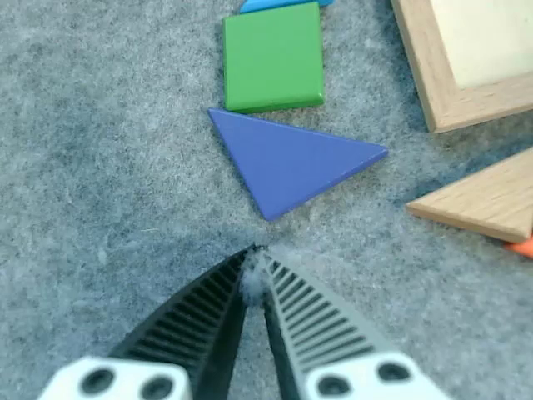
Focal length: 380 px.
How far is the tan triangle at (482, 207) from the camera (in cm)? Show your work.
True span ≈ 2.0 cm
Edges: (469, 176), (496, 237)
Span in pixels = √((496 - 469)² + (237 - 176)²) = 67 px
Depth = focal length × true span / span in pixels = 380 × 2.0 / 67 = 11.3 cm
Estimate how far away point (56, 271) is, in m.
0.150
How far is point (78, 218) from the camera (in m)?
0.150
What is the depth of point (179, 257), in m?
0.140
